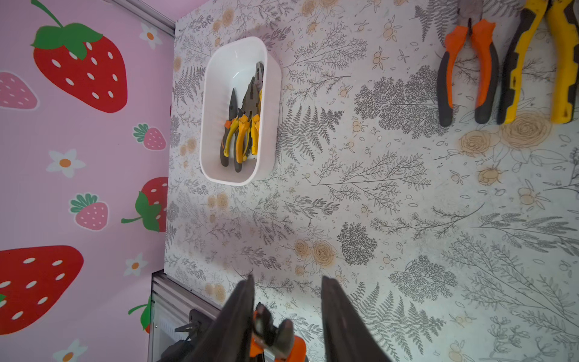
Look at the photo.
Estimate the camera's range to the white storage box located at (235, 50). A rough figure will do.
0.41 meters.
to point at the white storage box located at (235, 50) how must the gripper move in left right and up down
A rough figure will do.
Left by 0.10 meters, then up by 0.12 meters.
